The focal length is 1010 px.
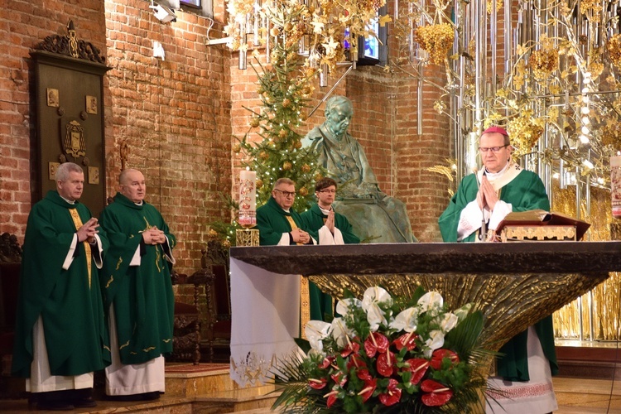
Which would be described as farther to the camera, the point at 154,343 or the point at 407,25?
the point at 407,25

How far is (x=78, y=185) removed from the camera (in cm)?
713

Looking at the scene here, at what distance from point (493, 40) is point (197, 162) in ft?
11.8

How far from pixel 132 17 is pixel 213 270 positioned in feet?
9.31

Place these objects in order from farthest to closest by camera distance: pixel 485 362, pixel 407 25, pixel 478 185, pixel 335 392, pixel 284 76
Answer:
pixel 407 25, pixel 284 76, pixel 478 185, pixel 485 362, pixel 335 392

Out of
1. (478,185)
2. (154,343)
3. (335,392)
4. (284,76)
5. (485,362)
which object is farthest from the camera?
(284,76)

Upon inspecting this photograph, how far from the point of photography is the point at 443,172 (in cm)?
1269

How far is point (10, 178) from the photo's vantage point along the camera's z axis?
27.0 feet

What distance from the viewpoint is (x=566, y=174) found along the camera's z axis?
1139 centimetres

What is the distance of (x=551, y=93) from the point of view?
1097 centimetres

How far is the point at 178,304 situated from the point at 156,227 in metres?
1.72

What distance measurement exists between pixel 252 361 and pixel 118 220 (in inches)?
112

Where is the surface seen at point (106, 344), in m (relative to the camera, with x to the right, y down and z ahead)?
(-1.49, 1.00, 7.32)

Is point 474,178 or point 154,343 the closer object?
point 474,178

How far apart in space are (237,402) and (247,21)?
4165 millimetres

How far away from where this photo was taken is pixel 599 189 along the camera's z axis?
429 inches

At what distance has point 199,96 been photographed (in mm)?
11477

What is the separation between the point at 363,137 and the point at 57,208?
261 inches

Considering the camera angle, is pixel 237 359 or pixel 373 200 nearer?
pixel 237 359

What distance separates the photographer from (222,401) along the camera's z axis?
765 centimetres

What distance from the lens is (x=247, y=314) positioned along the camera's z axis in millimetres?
5180

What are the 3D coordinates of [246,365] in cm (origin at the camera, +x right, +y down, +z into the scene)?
(-33, 81, 514)

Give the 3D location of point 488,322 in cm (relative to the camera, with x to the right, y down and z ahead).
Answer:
(84, 54, 472)
